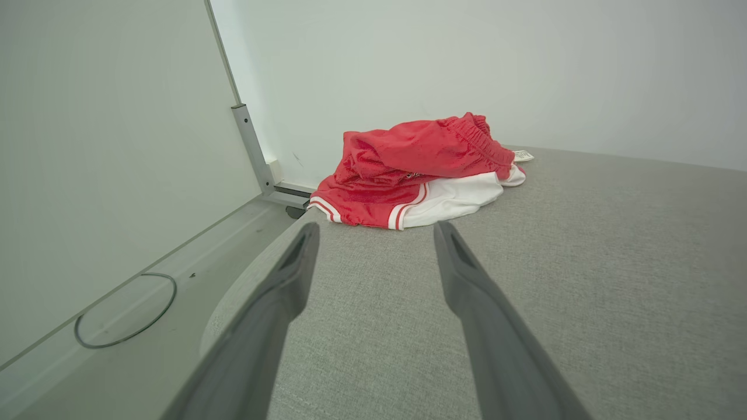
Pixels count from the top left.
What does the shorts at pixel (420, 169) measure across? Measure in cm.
Roughly 12 cm
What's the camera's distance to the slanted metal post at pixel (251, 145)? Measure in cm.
Roughly 90 cm
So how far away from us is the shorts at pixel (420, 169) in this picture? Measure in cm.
Roughly 30 cm
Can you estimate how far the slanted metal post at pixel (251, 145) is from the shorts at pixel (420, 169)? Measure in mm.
Roughly 766 mm
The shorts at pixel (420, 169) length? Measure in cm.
Roughly 27 cm
